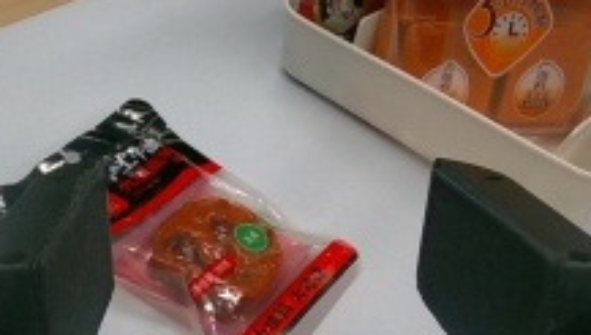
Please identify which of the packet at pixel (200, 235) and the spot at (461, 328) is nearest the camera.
spot at (461, 328)
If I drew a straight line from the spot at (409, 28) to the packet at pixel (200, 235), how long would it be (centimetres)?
17.7
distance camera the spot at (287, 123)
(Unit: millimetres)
384
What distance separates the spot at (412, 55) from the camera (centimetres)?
36.3
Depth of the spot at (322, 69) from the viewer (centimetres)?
39.1
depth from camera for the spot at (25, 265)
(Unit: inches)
2.7
